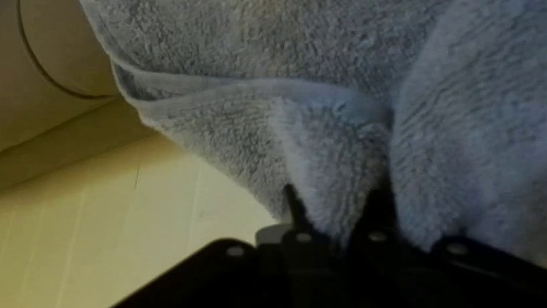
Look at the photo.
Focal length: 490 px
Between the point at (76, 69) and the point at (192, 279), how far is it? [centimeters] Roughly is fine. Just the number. 20
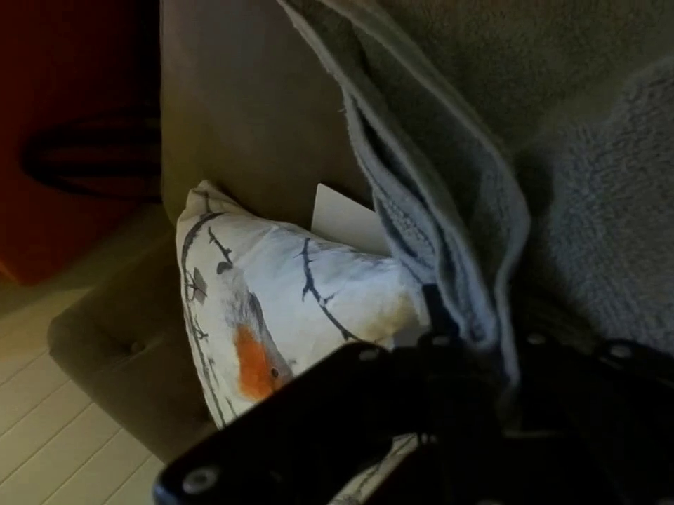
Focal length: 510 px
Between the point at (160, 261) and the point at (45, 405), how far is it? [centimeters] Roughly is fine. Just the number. 49
